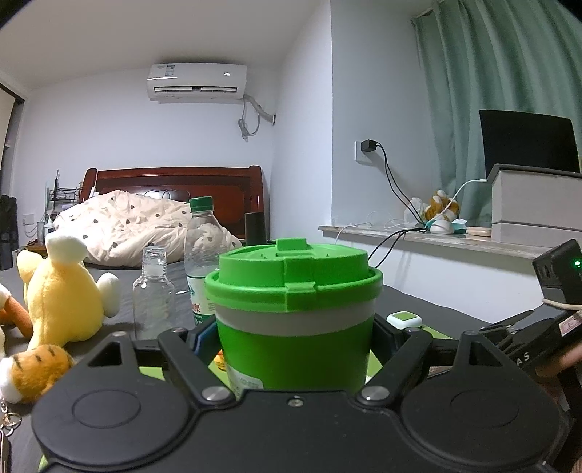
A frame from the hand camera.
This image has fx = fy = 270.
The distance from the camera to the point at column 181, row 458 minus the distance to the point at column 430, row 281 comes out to -539 mm.
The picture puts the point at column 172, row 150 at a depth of 1871 mm.
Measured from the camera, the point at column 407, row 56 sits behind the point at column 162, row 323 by 787 mm.
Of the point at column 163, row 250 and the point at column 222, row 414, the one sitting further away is the point at column 163, row 250.
